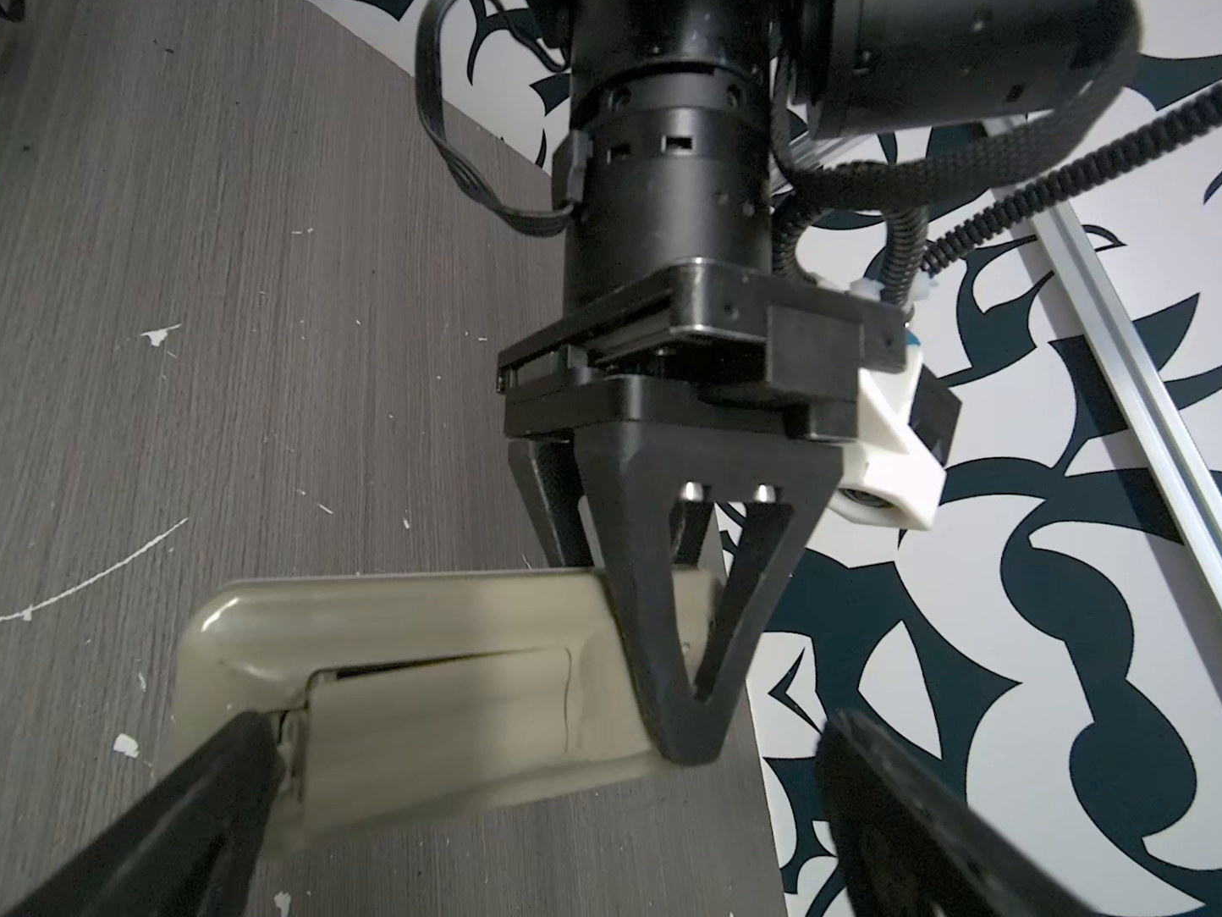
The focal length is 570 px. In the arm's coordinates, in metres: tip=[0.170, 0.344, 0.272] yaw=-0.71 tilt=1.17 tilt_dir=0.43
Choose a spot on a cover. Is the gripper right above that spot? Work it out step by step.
Cover: pixel (445, 710)
Where the gripper would land: (427, 746)
Error right in the picture ≈ 0.001 m
Error up in the picture ≈ 0.006 m
Picture right, in the arm's axes = (cos(yaw), sin(yaw)) = (cos(-0.71), sin(-0.71)) = (0.758, -0.652)
Picture up, in the arm's axes = (-sin(yaw), cos(yaw)) = (0.652, 0.758)
Move = error right * picture right + error up * picture up = 0.001 * (0.758, -0.652) + 0.006 * (0.652, 0.758) = (0.005, 0.004) m
Target = tip + move = (0.170, 0.344) + (0.005, 0.004) = (0.175, 0.348) m
Length of the move = sqrt(0.005^2 + 0.004^2) = 0.006 m
Lined up (within 0.02 m)? 0.006 < 0.02, so yes
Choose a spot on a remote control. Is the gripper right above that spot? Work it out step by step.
Remote control: pixel (409, 617)
Where the gripper would land: (427, 746)
Error right in the picture ≈ -0.010 m
Error up in the picture ≈ 0.022 m
Picture right, in the arm's axes = (cos(yaw), sin(yaw)) = (cos(-0.71), sin(-0.71)) = (0.758, -0.652)
Picture up, in the arm's axes = (-sin(yaw), cos(yaw)) = (0.652, 0.758)
Move = error right * picture right + error up * picture up = -0.010 * (0.758, -0.652) + 0.022 * (0.652, 0.758) = (0.007, 0.023) m
Target = tip + move = (0.170, 0.344) + (0.007, 0.023) = (0.177, 0.367) m
Length of the move = sqrt(0.007^2 + 0.023^2) = 0.024 m
Lined up (within 0.02 m)? 0.024 >= 0.02, so no
